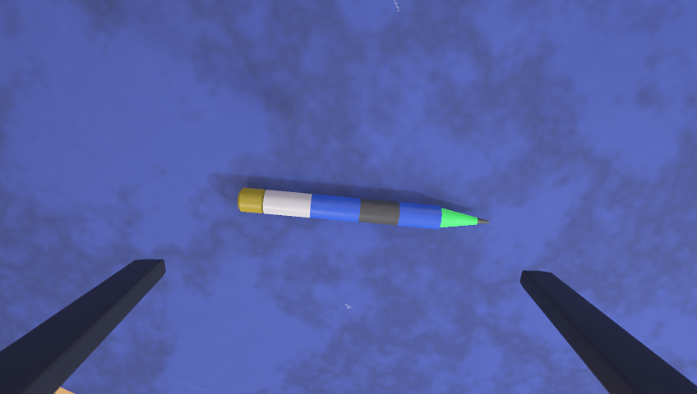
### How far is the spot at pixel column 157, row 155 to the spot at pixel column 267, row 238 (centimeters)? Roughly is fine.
5

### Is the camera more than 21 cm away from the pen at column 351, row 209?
no

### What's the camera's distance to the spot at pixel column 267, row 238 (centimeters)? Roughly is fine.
15

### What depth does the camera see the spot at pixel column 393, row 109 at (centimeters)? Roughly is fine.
14

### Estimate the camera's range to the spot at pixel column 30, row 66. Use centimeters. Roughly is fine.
13

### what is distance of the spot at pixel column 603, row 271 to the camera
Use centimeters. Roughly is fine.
16

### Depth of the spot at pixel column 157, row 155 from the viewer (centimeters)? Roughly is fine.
14

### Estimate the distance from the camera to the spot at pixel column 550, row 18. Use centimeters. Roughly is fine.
13

